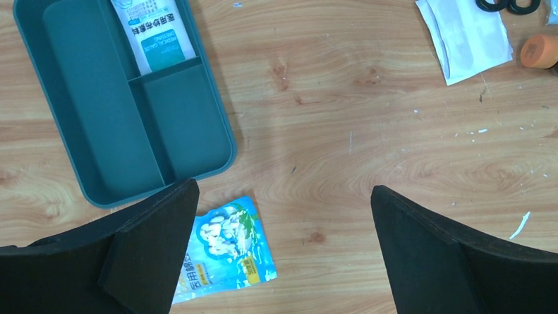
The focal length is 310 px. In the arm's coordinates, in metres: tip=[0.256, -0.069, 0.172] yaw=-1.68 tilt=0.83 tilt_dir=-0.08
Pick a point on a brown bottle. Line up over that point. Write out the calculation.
Brown bottle: pixel (550, 51)
Spot straight below the gripper: (289, 161)
Gap right in the picture ≈ 0.222 m
Gap up in the picture ≈ 0.103 m
Picture right, in the arm's axes = (cos(yaw), sin(yaw)) = (cos(-1.68), sin(-1.68)) = (-0.109, -0.994)
Picture up, in the arm's axes = (-sin(yaw), cos(yaw)) = (0.994, -0.109)
Move = gap right × picture right + gap up × picture up = 0.222 × (-0.109, -0.994) + 0.103 × (0.994, -0.109) = (0.078, -0.232) m
New position = tip + move = (0.256, -0.069) + (0.078, -0.232) = (0.334, -0.301) m
Distance to move = √(0.078² + (-0.232)²) = 0.245 m
Lined up before the move (within 0.02 m)? 0.245 ≥ 0.02, so no
